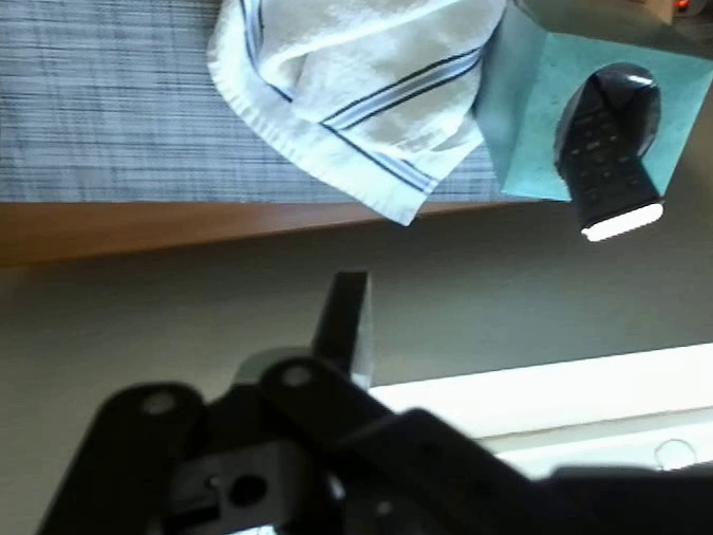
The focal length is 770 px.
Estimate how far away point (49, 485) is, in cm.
55.6
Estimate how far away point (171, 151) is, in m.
0.604
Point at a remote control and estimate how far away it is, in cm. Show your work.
Location: (610, 169)
Opposite edges: (575, 108), (629, 230)
Apparent span = √((629 - 575)² + (230 - 108)²) = 133 px
Real span ≈ 8.7 cm
Distance = focal length · real span / apparent span = 770 · 8.7 / 133 = 50.4 cm
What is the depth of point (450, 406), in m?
0.623
